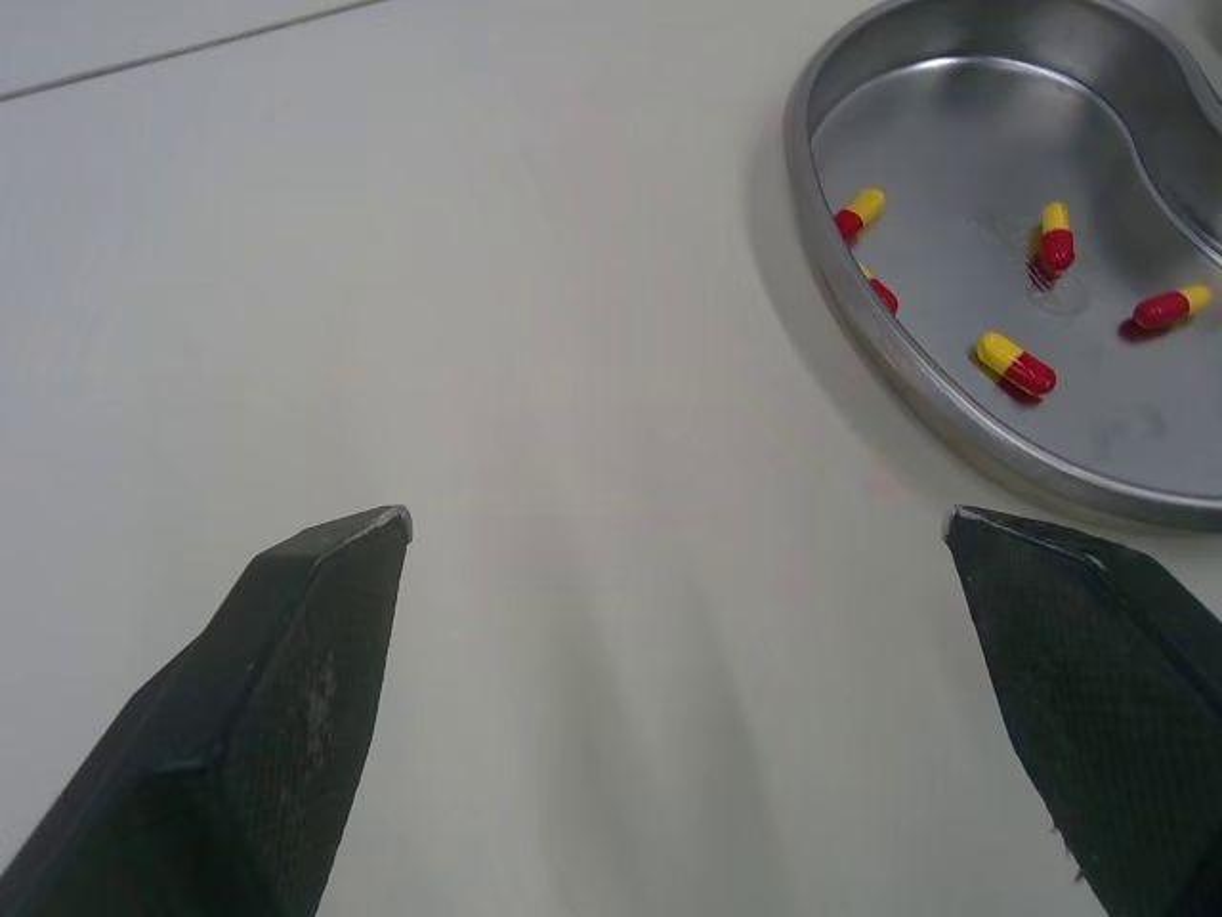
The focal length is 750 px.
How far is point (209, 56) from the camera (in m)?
0.268
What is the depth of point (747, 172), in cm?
22.5
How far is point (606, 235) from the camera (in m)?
0.218
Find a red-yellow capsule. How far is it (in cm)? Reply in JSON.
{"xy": [999, 352], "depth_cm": 18.6}
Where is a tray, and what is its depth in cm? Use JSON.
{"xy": [995, 109], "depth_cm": 22.8}
